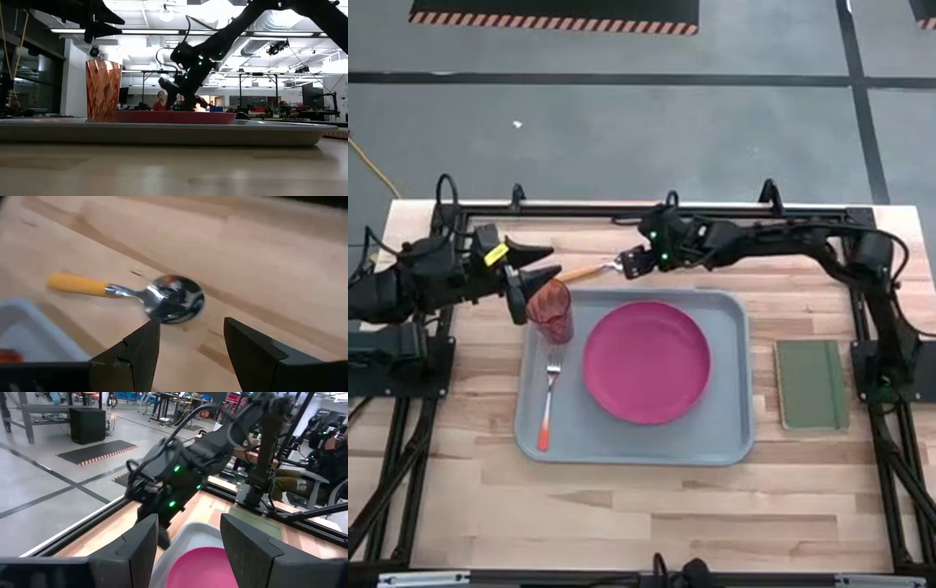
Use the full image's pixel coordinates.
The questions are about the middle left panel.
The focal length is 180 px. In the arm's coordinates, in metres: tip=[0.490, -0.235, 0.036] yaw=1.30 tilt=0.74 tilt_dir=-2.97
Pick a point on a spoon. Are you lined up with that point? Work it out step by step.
Spoon: pixel (174, 299)
Spot straight below the gripper: (207, 329)
Offset right in the picture ≈ -0.023 m
Offset up in the picture ≈ 0.024 m
Picture right, in the arm's axes = (cos(yaw), sin(yaw)) = (cos(1.30), sin(1.30)) = (0.267, 0.964)
Picture up, in the arm's axes = (-sin(yaw), cos(yaw)) = (-0.964, 0.267)
Move = offset right × picture right + offset up × picture up = -0.023 × (0.267, 0.964) + 0.024 × (-0.964, 0.267) = (-0.029, -0.016) m
Target = tip + move = (0.490, -0.235) + (-0.029, -0.016) = (0.461, -0.251) m
Length of the move = √((-0.029)² + (-0.016)²) = 0.033 m
Lined up (within 0.02 m)? 0.033 ≥ 0.02, so no
